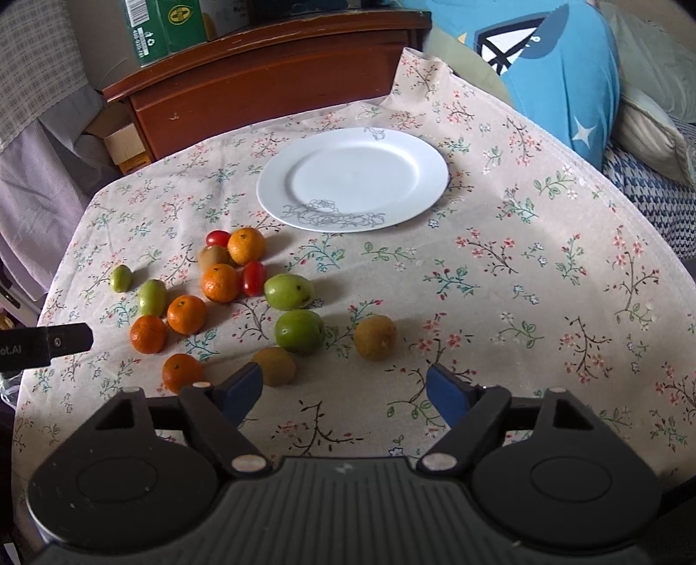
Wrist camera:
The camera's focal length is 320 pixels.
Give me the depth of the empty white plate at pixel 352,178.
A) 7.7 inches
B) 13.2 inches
B)
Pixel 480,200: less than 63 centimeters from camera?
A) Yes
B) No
A)
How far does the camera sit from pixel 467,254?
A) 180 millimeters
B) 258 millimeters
B)
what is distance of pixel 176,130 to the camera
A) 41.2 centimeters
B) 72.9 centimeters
A)
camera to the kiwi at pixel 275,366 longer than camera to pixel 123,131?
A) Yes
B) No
B)
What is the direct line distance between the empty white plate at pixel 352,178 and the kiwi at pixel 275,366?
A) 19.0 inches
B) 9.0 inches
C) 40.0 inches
B)
